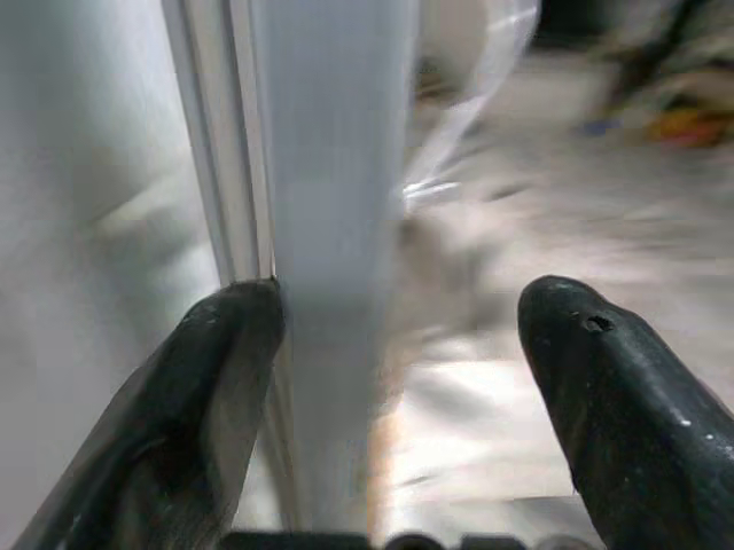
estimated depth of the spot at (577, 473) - 8cm
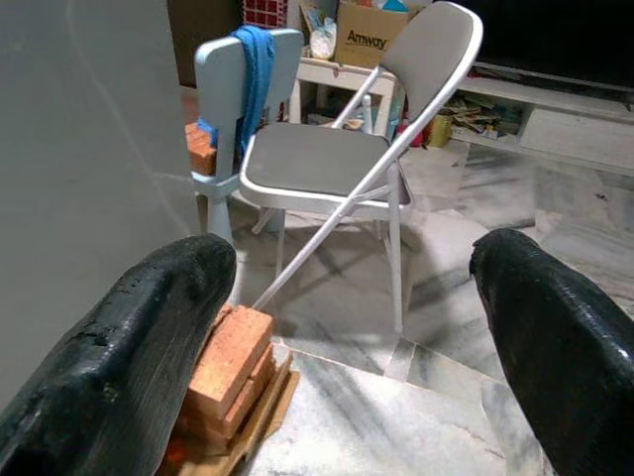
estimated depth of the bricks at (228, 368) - 70cm
